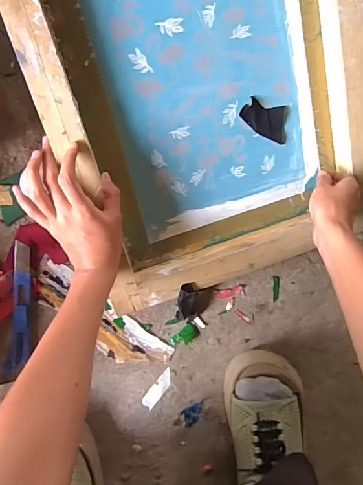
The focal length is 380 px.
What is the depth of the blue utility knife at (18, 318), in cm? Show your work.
Opposite edges: (25, 244), (12, 380)
Physical span across the view: about 17.3 cm
Apparent span = sqrt((25 - 12)^2 + (380 - 244)^2) = 137 px
Depth = focal length * physical span / apparent span = 380 * 17.3 / 137 = 48.0 cm
